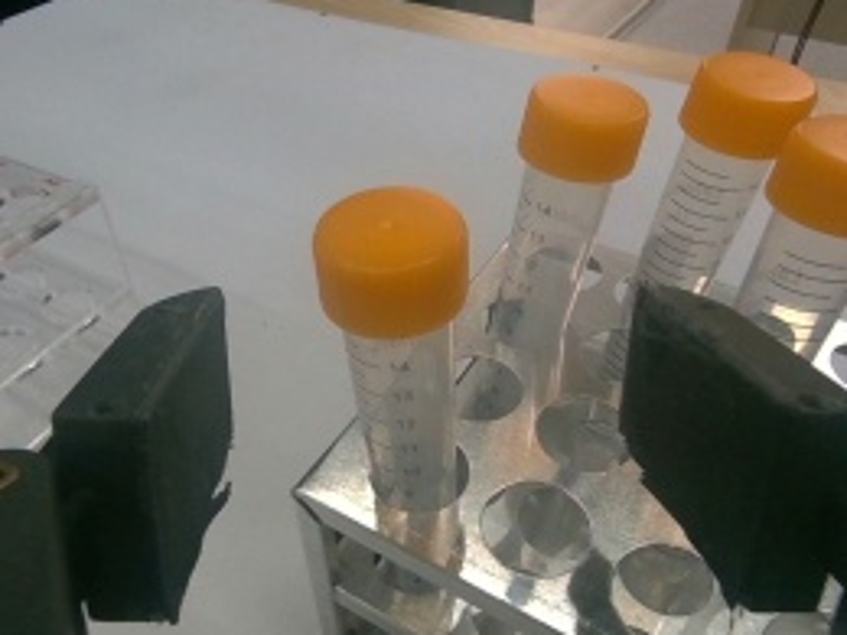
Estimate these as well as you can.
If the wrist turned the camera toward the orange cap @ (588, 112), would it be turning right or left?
right
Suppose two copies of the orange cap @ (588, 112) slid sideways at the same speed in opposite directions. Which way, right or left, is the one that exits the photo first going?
right
